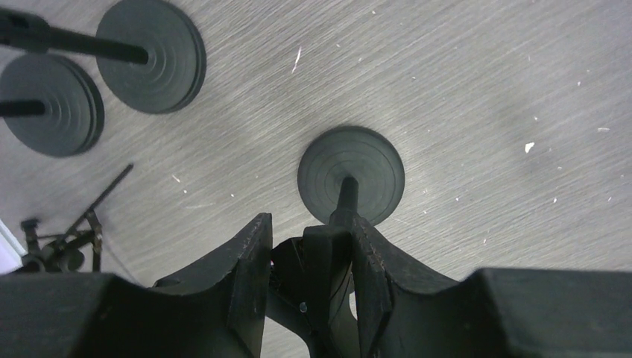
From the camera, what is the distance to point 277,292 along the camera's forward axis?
134mm

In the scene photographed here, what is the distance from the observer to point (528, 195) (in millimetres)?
323

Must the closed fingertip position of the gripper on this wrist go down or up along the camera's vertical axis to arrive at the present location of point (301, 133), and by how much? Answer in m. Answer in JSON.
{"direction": "up", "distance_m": 0.067}

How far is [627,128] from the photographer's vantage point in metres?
0.296

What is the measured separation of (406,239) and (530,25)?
232 millimetres

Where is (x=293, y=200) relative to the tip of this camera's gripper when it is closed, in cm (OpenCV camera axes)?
(-2.2, 0.3, 20.3)

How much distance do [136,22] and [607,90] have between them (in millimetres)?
443

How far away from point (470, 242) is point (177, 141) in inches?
13.22

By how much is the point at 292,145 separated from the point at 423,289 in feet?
0.929

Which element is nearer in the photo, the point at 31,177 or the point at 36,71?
the point at 36,71

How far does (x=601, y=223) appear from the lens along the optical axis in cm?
32.2

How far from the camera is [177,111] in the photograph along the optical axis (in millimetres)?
341

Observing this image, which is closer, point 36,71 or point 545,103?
point 545,103

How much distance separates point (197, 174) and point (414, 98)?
242 millimetres

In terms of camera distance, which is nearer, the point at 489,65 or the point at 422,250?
the point at 489,65

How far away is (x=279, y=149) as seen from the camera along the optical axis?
0.339 metres

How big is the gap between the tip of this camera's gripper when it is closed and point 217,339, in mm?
87

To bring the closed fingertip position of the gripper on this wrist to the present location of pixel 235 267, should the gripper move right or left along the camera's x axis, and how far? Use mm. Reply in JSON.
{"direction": "left", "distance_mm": 19}

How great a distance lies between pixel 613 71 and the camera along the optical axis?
28.5cm

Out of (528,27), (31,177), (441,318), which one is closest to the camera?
(441,318)

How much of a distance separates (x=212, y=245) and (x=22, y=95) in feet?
0.830

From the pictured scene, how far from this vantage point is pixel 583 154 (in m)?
0.306

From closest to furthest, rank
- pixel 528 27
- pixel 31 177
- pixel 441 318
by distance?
pixel 441 318 < pixel 528 27 < pixel 31 177

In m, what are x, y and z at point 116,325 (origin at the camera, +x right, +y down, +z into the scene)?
(-0.024, 0.017, 0.038)

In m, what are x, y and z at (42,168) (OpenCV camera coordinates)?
(-0.325, -0.015, 0.378)

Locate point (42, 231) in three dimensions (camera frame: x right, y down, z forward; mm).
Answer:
(-346, 64, 403)

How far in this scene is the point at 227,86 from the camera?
1.075 ft
